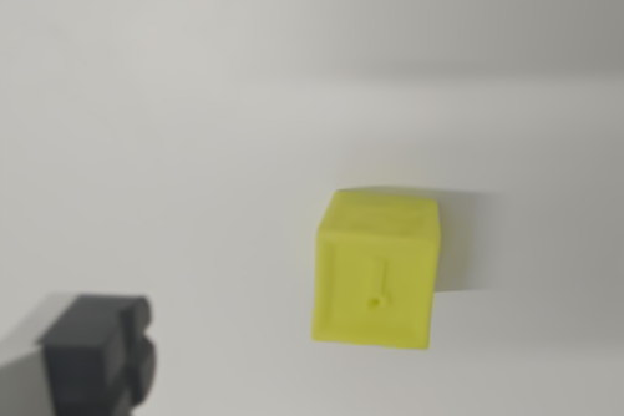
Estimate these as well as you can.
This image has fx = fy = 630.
1. gripper aperture needed for the yellow cube?
54 millimetres
2. wondering how long the yellow cube is
76 millimetres
3. I need the actual distance from the white desk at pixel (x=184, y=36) to the yellow cube at pixel (x=375, y=270), not the on-screen one.
144 millimetres
